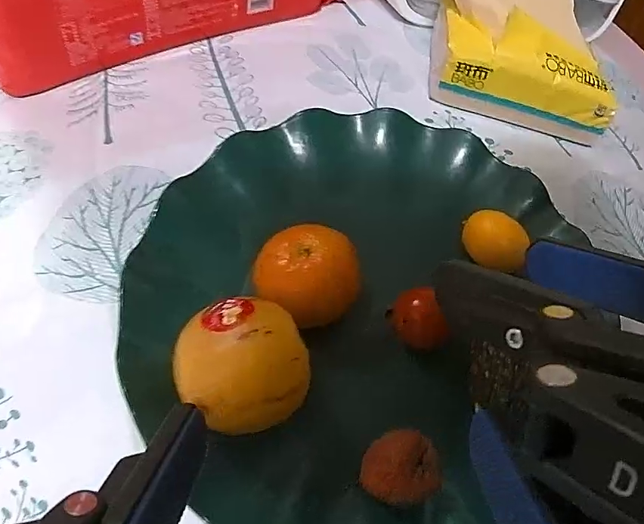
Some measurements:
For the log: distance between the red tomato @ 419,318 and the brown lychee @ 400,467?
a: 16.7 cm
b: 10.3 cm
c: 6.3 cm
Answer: c: 6.3 cm
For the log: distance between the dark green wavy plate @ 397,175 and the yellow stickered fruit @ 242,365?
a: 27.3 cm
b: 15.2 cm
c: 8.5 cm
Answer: b: 15.2 cm
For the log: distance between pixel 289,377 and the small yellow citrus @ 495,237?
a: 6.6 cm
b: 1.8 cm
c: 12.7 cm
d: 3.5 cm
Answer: c: 12.7 cm
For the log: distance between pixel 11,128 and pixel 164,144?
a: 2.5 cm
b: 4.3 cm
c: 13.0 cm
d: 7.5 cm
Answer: c: 13.0 cm
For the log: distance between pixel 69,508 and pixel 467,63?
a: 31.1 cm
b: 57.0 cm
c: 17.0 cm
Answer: a: 31.1 cm
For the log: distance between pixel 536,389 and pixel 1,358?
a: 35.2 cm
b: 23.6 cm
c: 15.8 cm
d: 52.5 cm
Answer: b: 23.6 cm
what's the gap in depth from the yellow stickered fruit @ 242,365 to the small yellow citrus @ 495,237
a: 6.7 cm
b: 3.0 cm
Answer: a: 6.7 cm
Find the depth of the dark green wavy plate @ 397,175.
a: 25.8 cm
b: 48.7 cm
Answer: a: 25.8 cm
